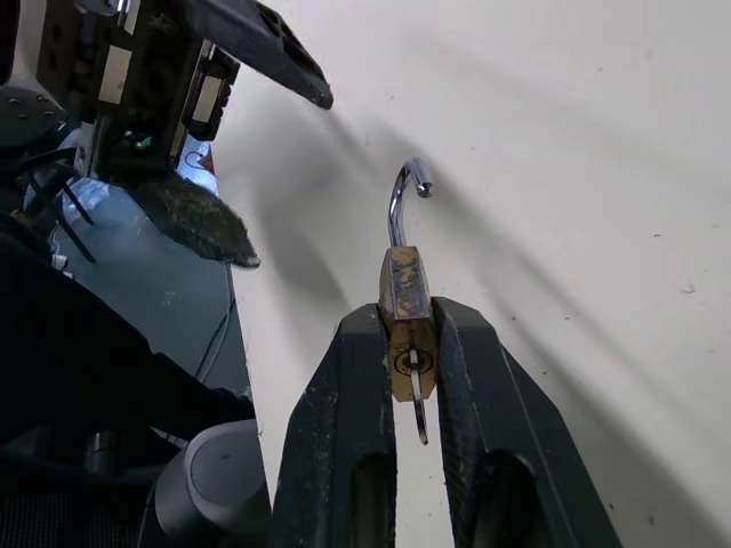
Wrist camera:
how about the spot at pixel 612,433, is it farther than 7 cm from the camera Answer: Yes.
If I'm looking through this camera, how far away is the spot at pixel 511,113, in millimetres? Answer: The spot at pixel 511,113 lies at roughly 182 mm from the camera.
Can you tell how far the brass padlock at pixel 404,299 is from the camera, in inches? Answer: The brass padlock at pixel 404,299 is at a depth of 3.7 in.
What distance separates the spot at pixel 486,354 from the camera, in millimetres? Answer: The estimated depth of the spot at pixel 486,354 from the camera is 73 mm.
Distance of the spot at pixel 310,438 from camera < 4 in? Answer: Yes.
